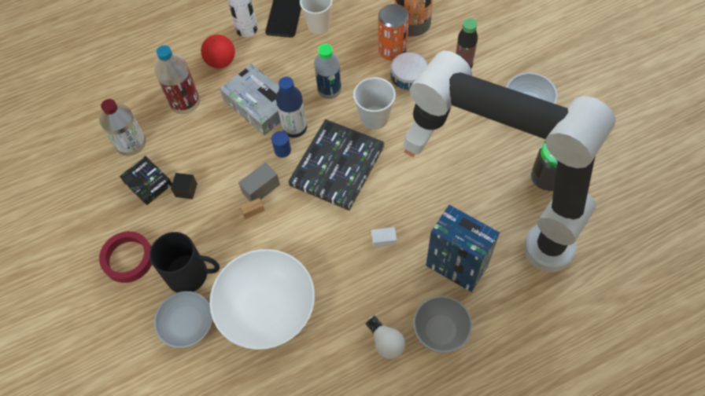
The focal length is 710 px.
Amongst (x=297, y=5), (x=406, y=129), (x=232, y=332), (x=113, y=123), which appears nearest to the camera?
(x=232, y=332)

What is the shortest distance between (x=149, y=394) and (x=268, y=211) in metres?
0.42

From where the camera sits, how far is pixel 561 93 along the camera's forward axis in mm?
1561

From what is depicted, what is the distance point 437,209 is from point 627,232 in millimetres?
378

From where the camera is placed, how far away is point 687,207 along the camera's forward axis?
56.01 inches

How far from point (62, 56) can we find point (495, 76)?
3.310ft

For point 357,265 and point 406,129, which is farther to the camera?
point 406,129

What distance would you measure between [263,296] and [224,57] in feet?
1.84

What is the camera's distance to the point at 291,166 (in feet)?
4.92

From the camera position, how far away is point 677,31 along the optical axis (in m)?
1.63

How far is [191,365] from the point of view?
1309 millimetres

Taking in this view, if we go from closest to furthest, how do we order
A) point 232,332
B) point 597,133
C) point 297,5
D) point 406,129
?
1. point 597,133
2. point 232,332
3. point 406,129
4. point 297,5

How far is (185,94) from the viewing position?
1518 millimetres

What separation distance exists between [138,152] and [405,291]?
654 mm

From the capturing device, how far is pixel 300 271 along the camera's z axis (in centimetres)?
135.0

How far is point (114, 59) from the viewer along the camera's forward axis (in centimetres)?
165.2

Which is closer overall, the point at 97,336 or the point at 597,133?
the point at 597,133

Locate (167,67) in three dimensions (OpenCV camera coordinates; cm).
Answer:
(-38.0, -26.9, 144.9)

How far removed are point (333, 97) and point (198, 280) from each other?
0.51 metres

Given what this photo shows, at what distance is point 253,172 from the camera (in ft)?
4.73

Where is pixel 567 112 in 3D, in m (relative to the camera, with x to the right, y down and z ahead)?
(0.318, -0.126, 1.043)

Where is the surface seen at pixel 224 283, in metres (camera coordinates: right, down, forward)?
(-0.245, 0.163, 1.351)

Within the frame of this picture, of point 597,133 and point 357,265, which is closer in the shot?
point 597,133
